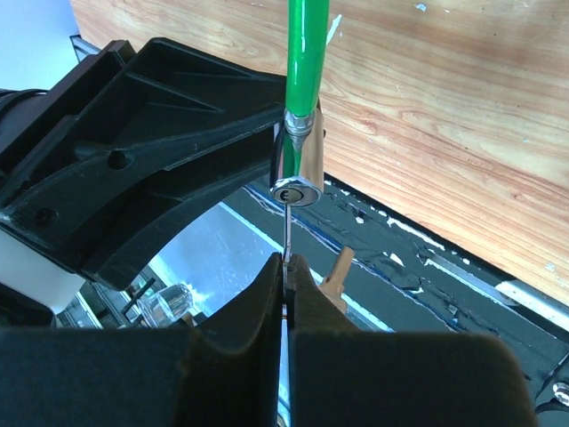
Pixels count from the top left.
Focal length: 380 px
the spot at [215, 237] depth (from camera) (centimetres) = 58.2
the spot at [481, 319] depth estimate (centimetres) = 26.8
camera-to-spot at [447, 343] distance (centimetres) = 3.2
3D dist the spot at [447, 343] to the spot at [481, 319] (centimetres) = 27.7
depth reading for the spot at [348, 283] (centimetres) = 36.7
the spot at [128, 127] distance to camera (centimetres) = 16.5
